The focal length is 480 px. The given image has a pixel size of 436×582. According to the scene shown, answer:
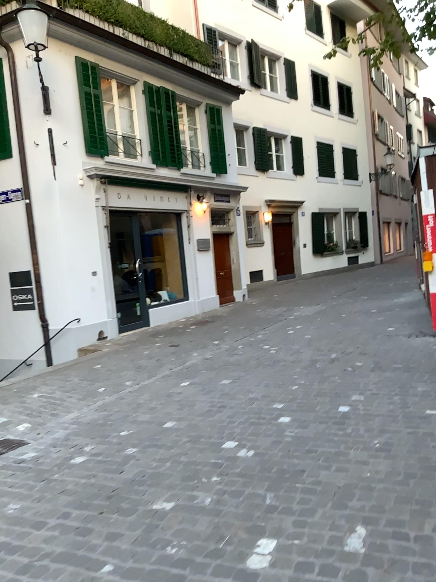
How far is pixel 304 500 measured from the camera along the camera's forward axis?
8.56 ft

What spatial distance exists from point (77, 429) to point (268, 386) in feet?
6.15

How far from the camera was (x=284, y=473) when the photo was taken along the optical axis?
2967mm

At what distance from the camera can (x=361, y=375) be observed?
15.8 ft

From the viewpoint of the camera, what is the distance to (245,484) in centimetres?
288

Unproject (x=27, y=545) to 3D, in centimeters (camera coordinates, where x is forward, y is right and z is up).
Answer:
(248, -97, -134)

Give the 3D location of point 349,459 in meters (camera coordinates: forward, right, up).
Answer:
(3.06, 0.84, -1.10)

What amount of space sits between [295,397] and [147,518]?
6.98 feet

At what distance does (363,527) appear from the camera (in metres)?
2.30

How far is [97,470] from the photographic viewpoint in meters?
3.35

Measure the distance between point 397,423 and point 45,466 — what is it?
8.55ft

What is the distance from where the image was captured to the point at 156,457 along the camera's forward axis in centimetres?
348

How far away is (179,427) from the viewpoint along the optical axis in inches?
161

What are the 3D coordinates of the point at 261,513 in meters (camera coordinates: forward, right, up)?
(2.52, 0.23, -1.19)

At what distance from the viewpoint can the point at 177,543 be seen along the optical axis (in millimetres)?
2336
